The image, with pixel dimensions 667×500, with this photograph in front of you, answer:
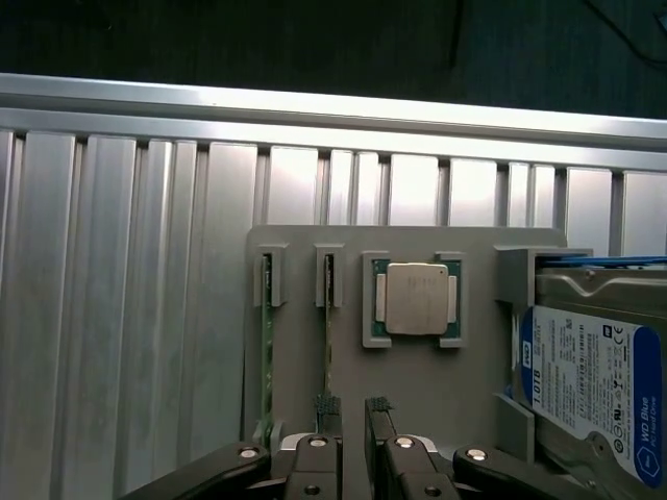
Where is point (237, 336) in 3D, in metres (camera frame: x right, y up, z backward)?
(-0.061, -0.053, -0.264)

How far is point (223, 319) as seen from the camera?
26.4 centimetres

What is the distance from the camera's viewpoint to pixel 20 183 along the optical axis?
0.264 meters

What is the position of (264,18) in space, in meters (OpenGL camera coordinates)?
(-0.190, 0.658, -1.131)

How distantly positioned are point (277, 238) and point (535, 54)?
4.061 feet

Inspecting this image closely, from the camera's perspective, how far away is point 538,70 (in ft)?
3.837

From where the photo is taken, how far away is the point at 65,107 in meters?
0.269

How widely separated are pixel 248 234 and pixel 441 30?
1149mm

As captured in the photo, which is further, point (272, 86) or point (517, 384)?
point (272, 86)

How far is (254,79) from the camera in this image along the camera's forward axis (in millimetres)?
1119

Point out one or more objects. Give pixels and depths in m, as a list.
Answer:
- CPU (417, 297): 0.248 m
- grey tray (303, 245): 0.262 m

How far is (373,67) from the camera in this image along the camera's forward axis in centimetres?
113.9

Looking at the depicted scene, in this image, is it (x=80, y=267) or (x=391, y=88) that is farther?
(x=391, y=88)

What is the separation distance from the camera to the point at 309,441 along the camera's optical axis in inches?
4.32

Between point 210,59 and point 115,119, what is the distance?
97.9cm

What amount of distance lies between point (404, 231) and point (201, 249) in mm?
132

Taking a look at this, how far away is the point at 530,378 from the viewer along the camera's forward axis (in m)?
0.232

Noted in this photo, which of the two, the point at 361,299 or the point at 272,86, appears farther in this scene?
the point at 272,86
